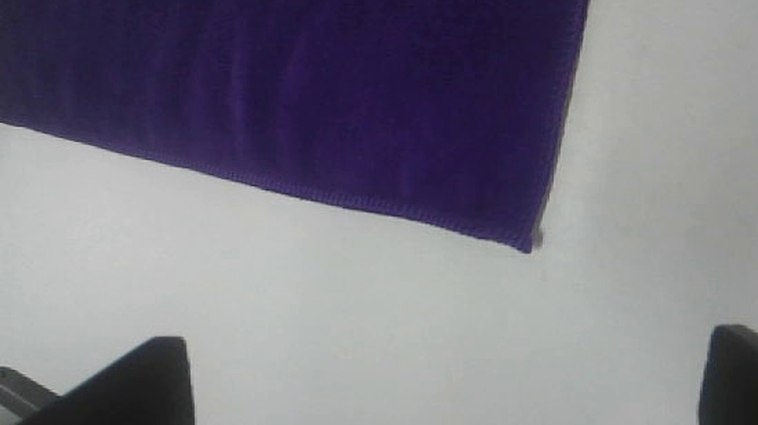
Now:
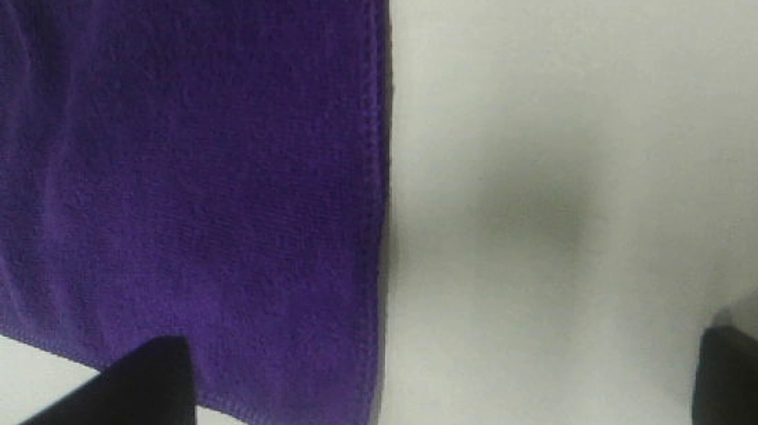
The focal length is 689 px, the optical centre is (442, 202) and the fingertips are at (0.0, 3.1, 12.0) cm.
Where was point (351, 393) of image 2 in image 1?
[526, 193]
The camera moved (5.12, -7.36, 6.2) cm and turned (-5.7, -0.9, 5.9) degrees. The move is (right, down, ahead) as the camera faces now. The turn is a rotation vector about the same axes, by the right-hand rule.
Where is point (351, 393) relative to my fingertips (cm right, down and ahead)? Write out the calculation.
In image 1: (526, 193)
Lens distortion: small
Without the rotation = (526, 193) rotated by (5.7, 0.9, -5.9) degrees = (533, 115)
Disparity in y = 115 − 393 = -278 px
Pixels from centre = 115 − 202 = -87 px
Depth = (focal length × move down − pixels from centre × move ahead) / disparity = (689 × (-7.36) − (-87) × 6.2) / (-278) = (-5071.04 − (-539.4)) / (-278) = -4531.64 / (-278) = 16.3 cm
Right of the camera = (x − centre x) × depth / focal length = (351 − 442) × 16.3 / 689 = -2.2 cm
Down from the camera = (y − centre y) × depth / focal length = (393 − 202) × 16.3 / 689 = 4.5 cm
Offset = (right, down, depth) − fingertips = (-2.2, 4.5, 16.3) − (0.0, 3.1, 12.0) = (-2.2, 1.4, 4.3) cm
Is that point where the fingertips would close? no
